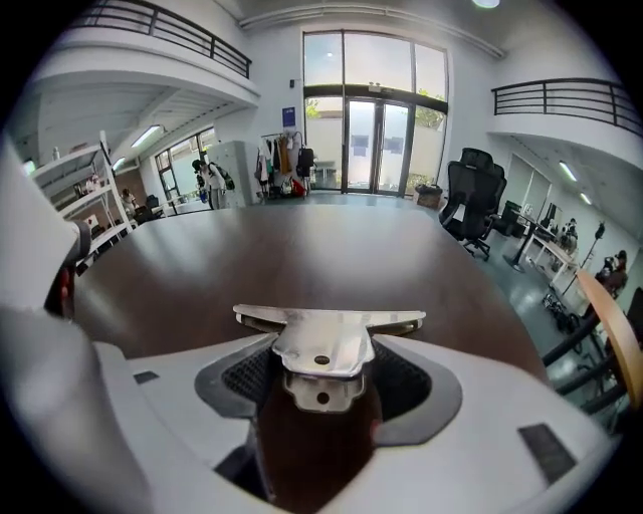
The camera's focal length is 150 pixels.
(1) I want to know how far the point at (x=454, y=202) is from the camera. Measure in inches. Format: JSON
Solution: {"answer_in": 46.4}
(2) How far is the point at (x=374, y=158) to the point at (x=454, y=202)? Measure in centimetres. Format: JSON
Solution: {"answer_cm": 283.4}
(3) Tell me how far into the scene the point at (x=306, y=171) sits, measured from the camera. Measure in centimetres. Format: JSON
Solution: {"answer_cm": 307.9}
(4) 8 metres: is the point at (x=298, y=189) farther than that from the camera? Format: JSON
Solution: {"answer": false}
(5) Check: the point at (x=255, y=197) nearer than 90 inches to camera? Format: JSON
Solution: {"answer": false}
